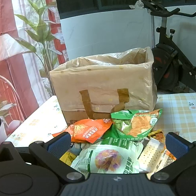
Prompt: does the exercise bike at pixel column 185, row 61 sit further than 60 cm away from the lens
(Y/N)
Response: Y

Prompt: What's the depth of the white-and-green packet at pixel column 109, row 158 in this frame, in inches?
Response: Estimated at 10.3 in.

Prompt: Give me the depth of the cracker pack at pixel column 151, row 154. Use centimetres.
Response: Estimated at 32.4 cm.

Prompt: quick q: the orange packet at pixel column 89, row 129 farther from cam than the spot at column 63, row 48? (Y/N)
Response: N

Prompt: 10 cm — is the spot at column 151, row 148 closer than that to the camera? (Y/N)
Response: N

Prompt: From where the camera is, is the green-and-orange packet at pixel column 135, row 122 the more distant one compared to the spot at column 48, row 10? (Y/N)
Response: N

